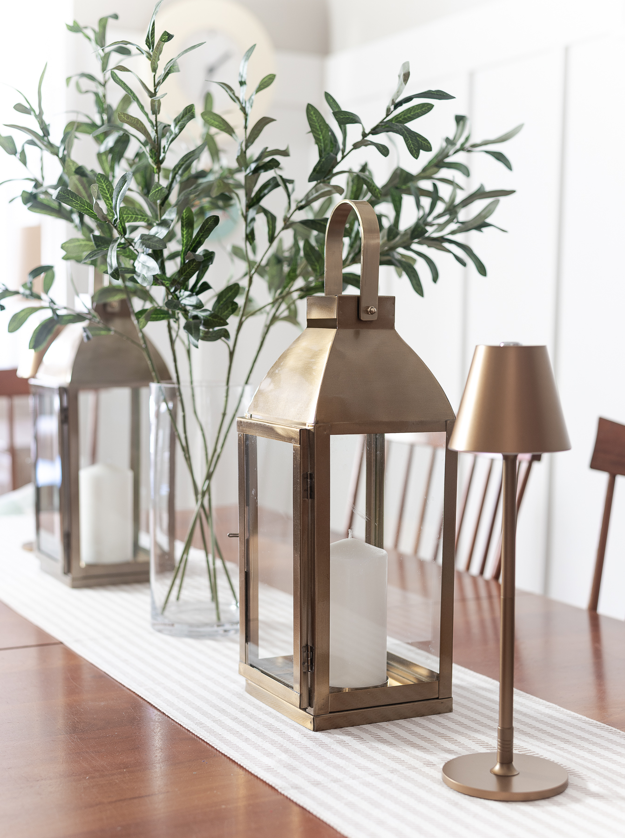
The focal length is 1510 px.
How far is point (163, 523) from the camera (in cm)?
178.8
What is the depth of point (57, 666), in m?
1.605
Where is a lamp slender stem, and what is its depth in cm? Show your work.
Position in the image: (506, 620)
Opposite edges: (506, 776), (508, 454)
Size in pixels = sqrt((508 - 506)**2 + (776 - 454)**2) = 322 px
True size ~ 26.8 cm
Depth = focal length * true size / size in pixels = 1510 * 26.8 / 322 = 125.7 cm
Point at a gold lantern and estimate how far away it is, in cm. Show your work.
Position in the image: (300, 494)
Opposite edges: (329, 728), (346, 200)
Size in pixels = sqrt((346 - 329)**2 + (728 - 200)**2) = 528 px
True size ~ 49.3 cm
Depth = focal length * true size / size in pixels = 1510 * 49.3 / 528 = 141.0 cm
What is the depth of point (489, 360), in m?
1.225
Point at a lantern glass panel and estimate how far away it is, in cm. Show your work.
Position in the image: (395, 577)
Opposite edges: (378, 685), (393, 435)
Size in pixels = sqrt((393 - 378)**2 + (685 - 435)**2) = 250 px
True size ~ 23.7 cm
Depth = focal length * true size / size in pixels = 1510 * 23.7 / 250 = 143.1 cm
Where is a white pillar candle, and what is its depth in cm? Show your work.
Position in the image: (357, 614)
Opposite edges: (350, 530), (358, 686)
Size in pixels = sqrt((358 - 350)**2 + (686 - 530)**2) = 156 px
True size ~ 14.5 cm
Depth = focal length * true size / size in pixels = 1510 * 14.5 / 156 = 140.4 cm
